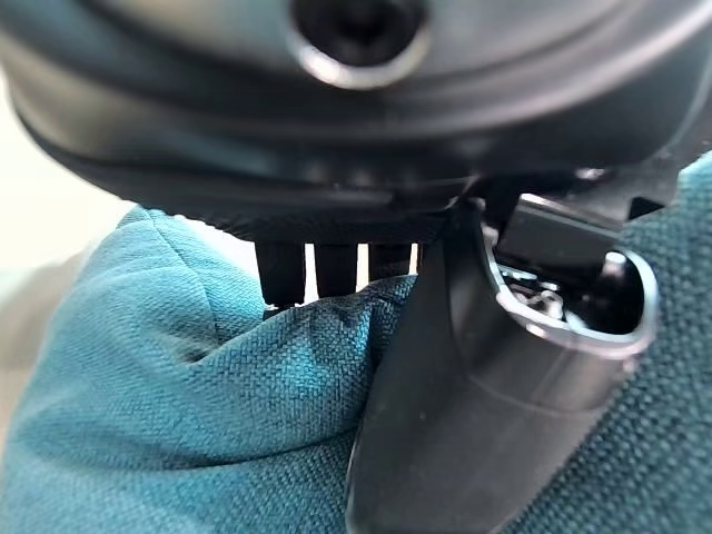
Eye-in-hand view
How far into the scene is the spot at (439, 318), counting from the camera? Measure in mm.
Answer: 68 mm, roughly.
Give me the range from the camera to the spot at (272, 452). Measure in mm.
Answer: 74 mm or so.
How far away does the spot at (295, 199) sit from the point where this was shot? Measure in mm.
Answer: About 62 mm.
Find the distance between the spot at (297, 514) and the camera. Measure in mm.
Answer: 75 mm, roughly.
How far is the spot at (493, 483) from me, looking through this camera? Measure in mm.
Answer: I'd say 72 mm.
